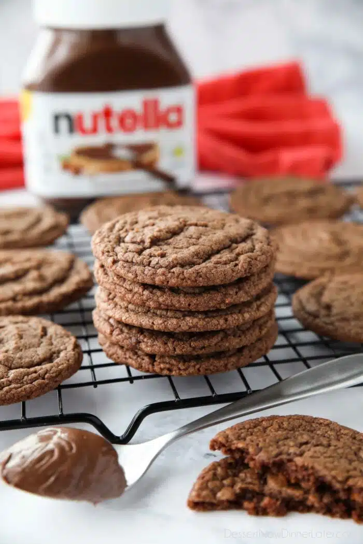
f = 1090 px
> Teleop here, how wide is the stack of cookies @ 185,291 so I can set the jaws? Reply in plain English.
In reality, the stack of cookies @ 185,291 is 2.8 inches wide.
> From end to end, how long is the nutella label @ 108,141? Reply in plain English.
The longest visible dimension of the nutella label @ 108,141 is 3.6 inches.
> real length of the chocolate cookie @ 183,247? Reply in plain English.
Taking its longest dimension, the chocolate cookie @ 183,247 measures about 2.8 inches.
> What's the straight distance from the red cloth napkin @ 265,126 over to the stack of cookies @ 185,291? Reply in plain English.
The stack of cookies @ 185,291 lies at a distance from the red cloth napkin @ 265,126 of about 11.4 inches.
